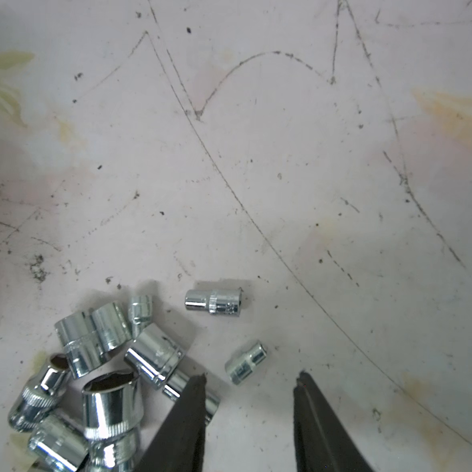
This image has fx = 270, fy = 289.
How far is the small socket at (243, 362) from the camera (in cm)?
12.6
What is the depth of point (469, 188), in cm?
13.1
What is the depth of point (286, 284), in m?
0.13
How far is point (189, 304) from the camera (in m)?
0.13
